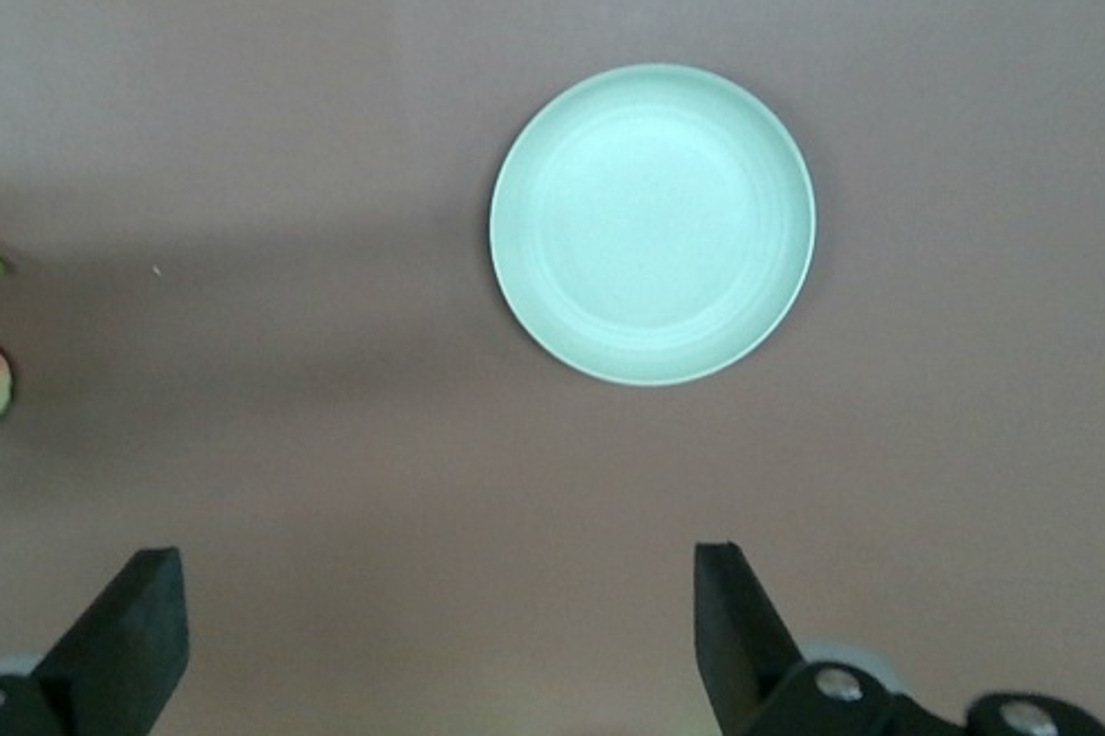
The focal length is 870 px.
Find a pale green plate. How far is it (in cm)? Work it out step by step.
Location: (654, 197)
Endpoints: (490, 223), (813, 223)
Span in the image = 813 - 490 = 323 px
True span ≈ 22.1 cm
Distance = focal length · true span / span in the image = 870 · 22.1 / 323 = 59.5 cm
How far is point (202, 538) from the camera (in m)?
0.68
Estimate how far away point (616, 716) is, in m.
0.69
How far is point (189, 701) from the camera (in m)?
0.71
